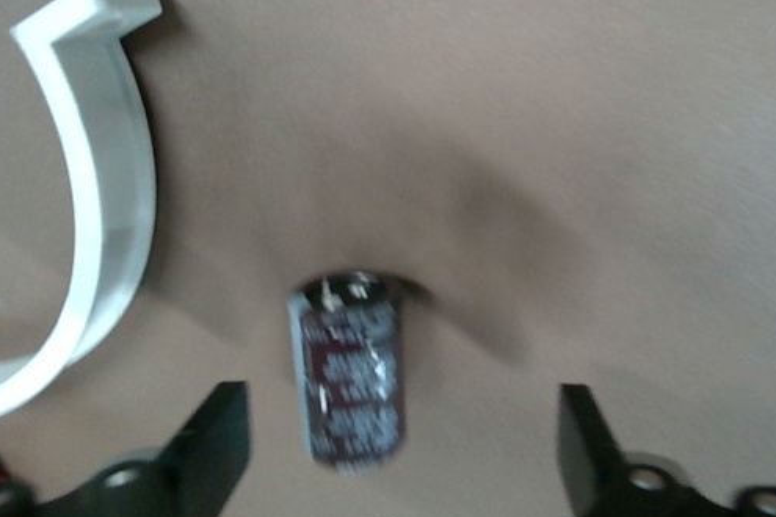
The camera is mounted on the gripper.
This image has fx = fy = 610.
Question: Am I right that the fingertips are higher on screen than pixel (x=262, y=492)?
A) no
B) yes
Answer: B) yes

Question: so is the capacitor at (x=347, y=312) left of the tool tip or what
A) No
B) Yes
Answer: B) Yes

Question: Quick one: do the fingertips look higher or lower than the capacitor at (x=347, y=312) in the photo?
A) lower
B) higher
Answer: A) lower

